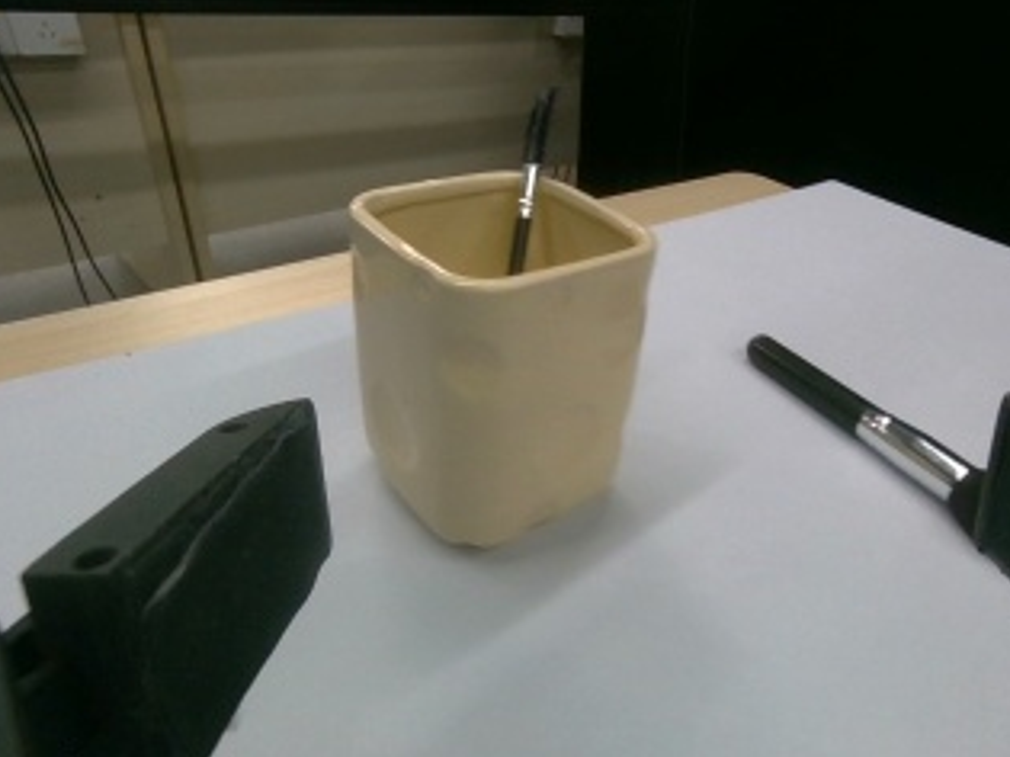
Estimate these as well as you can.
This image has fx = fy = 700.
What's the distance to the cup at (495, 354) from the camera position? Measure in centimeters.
19.7 centimeters
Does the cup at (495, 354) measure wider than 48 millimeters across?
yes
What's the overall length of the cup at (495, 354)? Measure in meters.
0.133 meters
